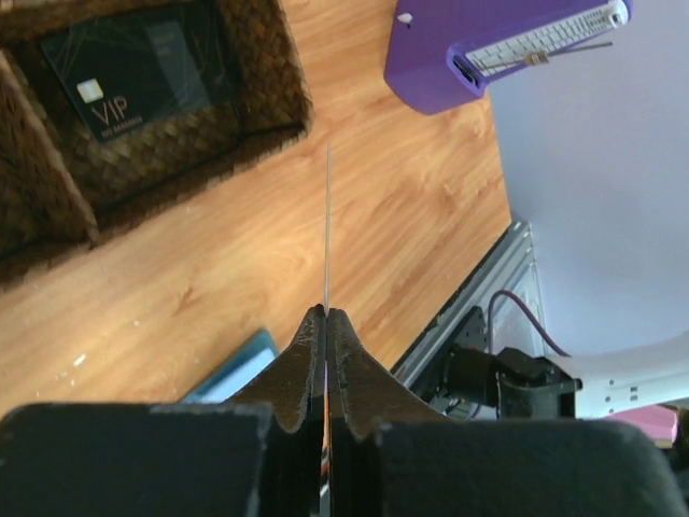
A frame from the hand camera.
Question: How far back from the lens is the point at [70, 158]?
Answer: 25.7 cm

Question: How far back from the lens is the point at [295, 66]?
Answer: 27.7 cm

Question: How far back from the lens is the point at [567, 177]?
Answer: 68.4 cm

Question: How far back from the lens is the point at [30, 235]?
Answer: 24.4 cm

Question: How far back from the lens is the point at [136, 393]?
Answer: 29.5 cm

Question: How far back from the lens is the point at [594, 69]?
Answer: 59.3 cm

